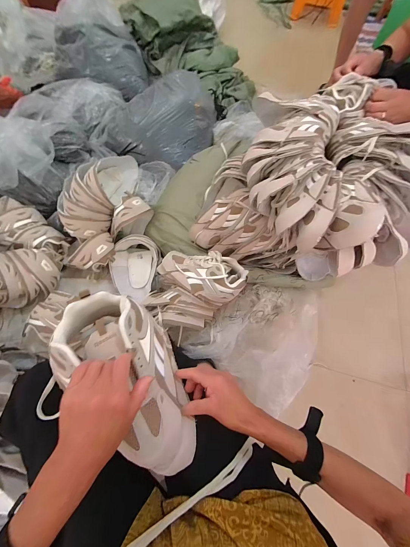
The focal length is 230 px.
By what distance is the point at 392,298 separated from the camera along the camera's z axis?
34.87 inches

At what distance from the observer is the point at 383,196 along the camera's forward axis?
0.507 m

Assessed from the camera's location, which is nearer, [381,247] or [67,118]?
[381,247]

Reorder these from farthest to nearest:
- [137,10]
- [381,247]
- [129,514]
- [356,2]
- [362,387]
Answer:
[137,10]
[356,2]
[362,387]
[381,247]
[129,514]

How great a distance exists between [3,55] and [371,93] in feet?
6.511

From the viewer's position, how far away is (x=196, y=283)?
1.975 ft

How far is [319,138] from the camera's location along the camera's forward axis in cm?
57.0

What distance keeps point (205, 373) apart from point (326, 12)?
2.768 meters

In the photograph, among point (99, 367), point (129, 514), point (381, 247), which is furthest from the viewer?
point (381, 247)

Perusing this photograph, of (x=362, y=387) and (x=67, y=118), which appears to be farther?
(x=67, y=118)

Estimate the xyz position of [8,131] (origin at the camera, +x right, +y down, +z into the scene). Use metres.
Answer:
(-0.622, -0.451, 0.722)

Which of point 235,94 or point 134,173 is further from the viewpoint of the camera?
point 235,94

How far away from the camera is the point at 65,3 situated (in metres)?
1.122

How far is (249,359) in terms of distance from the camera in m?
0.676

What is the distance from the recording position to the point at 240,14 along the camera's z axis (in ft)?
6.071

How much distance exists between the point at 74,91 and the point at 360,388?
1.583 meters

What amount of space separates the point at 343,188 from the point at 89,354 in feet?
1.862

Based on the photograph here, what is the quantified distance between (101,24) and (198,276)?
144.2 centimetres

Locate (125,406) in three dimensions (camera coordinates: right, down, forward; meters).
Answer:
(-0.089, 0.149, 0.257)

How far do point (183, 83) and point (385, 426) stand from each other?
1.593 metres

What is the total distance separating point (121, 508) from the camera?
347 mm

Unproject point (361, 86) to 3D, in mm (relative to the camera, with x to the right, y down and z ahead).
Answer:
(429, -515, 626)

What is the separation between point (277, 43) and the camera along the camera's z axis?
1.665 metres
